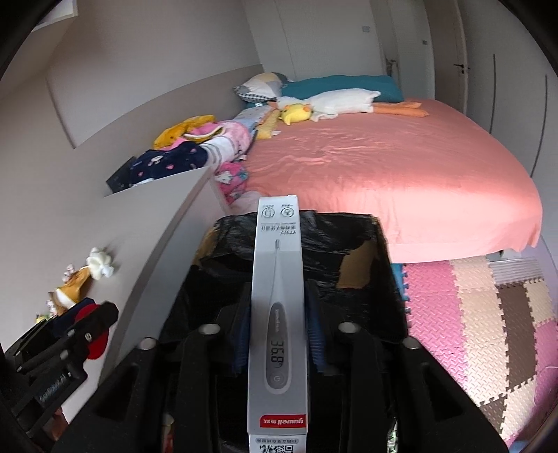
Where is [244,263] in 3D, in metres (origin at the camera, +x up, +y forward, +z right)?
(-0.059, 0.438, -0.074)

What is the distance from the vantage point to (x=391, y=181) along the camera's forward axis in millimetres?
702

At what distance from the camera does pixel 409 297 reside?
0.822 m

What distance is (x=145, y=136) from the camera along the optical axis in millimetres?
717

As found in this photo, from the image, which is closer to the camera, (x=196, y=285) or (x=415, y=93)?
(x=196, y=285)

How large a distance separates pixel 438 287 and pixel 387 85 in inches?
61.25

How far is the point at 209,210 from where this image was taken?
1.373 feet

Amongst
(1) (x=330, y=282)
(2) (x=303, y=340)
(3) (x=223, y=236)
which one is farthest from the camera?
(1) (x=330, y=282)

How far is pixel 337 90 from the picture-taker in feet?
4.127

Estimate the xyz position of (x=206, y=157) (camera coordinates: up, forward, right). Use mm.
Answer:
(259, 652, -247)

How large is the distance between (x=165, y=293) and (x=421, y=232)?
2.958ft

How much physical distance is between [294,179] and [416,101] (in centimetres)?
156.4

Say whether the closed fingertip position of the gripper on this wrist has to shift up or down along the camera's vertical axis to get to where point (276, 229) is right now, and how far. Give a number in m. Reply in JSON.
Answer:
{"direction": "up", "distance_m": 0.040}

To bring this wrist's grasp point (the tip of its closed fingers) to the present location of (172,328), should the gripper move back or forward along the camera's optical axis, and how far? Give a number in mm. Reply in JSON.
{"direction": "forward", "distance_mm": 149}

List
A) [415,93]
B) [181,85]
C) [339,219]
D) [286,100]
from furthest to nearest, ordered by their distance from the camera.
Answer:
[415,93] → [286,100] → [181,85] → [339,219]

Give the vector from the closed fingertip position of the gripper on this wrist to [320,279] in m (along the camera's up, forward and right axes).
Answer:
(-0.065, 0.353, 0.092)

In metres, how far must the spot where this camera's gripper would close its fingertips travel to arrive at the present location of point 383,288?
0.200

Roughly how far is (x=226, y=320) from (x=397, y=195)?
30.71 inches

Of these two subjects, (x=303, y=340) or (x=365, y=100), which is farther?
(x=365, y=100)

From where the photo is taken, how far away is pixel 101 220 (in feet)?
1.374

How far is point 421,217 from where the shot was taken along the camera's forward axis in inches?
28.08

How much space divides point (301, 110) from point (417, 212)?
98.9cm

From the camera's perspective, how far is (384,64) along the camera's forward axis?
1863mm

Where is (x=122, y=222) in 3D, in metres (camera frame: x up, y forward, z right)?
(0.028, 0.365, -0.336)

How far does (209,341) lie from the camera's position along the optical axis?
2.67 inches

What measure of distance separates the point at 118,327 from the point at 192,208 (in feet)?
0.799
